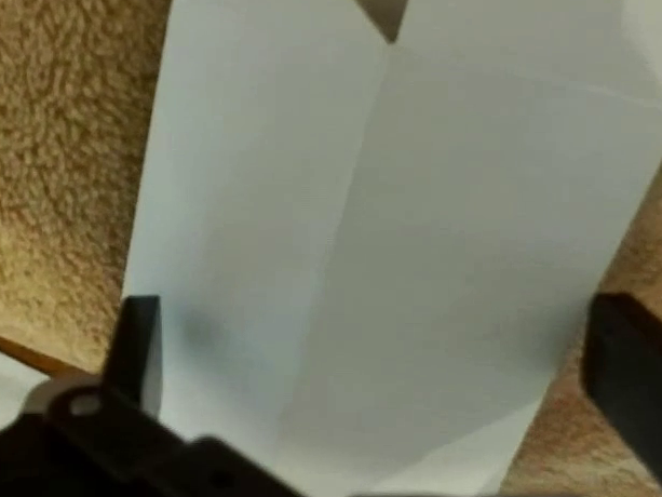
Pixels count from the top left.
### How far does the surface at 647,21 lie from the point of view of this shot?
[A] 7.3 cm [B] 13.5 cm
[B]

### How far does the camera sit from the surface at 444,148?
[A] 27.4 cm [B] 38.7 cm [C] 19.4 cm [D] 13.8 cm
[D]

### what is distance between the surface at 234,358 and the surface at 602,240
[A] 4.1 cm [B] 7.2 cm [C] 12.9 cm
[B]

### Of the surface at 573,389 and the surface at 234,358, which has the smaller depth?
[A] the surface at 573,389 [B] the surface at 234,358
[B]

